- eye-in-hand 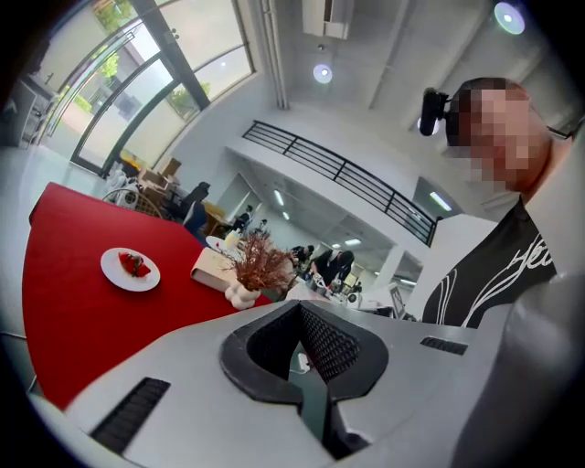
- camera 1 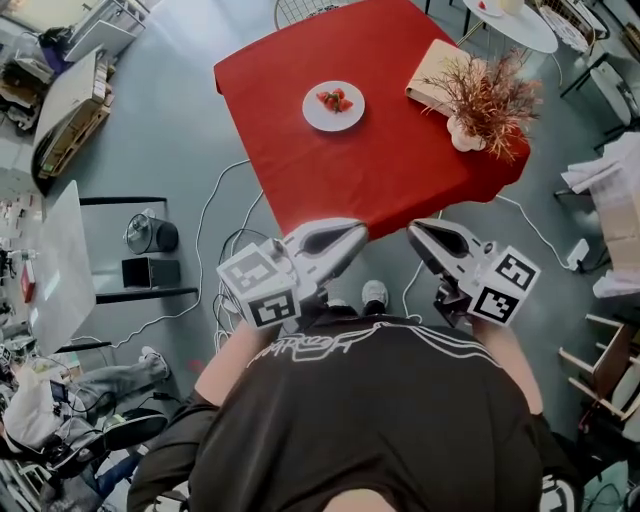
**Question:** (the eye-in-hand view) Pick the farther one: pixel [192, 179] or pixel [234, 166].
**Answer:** pixel [234, 166]

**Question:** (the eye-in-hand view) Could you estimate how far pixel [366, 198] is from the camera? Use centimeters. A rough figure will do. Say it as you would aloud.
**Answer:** three hundred twenty-two centimetres

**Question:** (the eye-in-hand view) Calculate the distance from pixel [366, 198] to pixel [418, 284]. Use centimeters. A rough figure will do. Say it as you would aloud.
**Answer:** two hundred fifty-three centimetres

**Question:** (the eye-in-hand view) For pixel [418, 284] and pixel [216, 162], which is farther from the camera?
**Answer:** pixel [216, 162]

